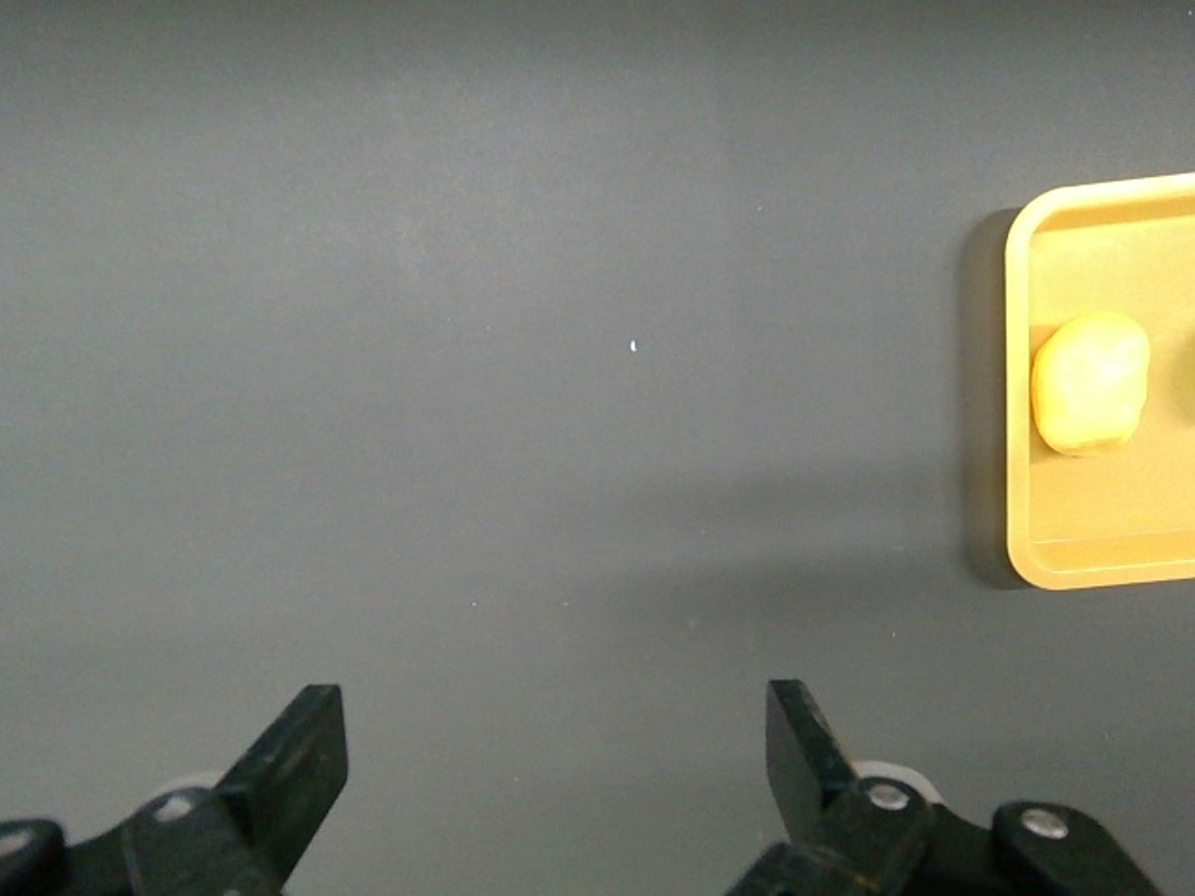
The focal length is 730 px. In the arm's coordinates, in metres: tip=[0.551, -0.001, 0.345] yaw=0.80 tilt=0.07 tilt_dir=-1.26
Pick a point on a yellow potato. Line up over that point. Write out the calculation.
Yellow potato: pixel (1093, 364)
Spot straight below the gripper: (605, 470)
Error right in the picture: about 0.303 m
Error up in the picture: about 0.068 m
Picture right, in the arm's axes = (cos(yaw), sin(yaw)) = (cos(0.80), sin(0.80)) = (0.697, 0.717)
Picture up, in the arm's axes = (-sin(yaw), cos(yaw)) = (-0.717, 0.697)
Move = error right * picture right + error up * picture up = 0.303 * (0.697, 0.717) + 0.068 * (-0.717, 0.697) = (0.162, 0.265) m
New position = tip + move = (0.551, -0.001) + (0.162, 0.265) = (0.713, 0.264) m
Length of the move = sqrt(0.162^2 + 0.265^2) = 0.311 m
Lined up to begin with (within 0.02 m)? 0.311 >= 0.02, so no
